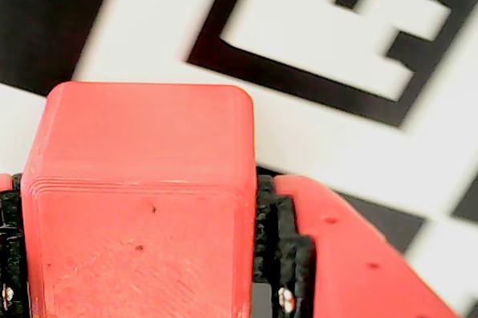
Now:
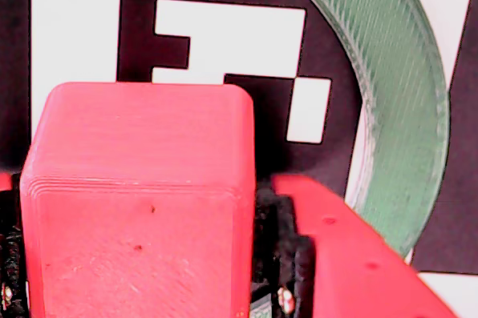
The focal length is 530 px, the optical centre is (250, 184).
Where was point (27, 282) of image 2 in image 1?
moved
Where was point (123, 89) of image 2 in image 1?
moved
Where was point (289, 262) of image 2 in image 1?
moved
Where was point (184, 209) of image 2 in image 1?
moved
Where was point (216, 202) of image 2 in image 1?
moved
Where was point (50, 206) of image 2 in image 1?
moved
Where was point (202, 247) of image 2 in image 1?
moved
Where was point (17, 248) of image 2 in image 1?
moved
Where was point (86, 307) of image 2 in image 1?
moved
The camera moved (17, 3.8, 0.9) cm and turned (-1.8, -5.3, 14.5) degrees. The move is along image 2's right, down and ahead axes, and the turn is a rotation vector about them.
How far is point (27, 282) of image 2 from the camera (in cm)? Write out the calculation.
Match in image 1: it moved, so can't triangulate
Estimated depth ≈ 11.1 cm
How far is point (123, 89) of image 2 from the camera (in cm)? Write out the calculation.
Match in image 1: it moved, so can't triangulate
Estimated depth ≈ 12.7 cm
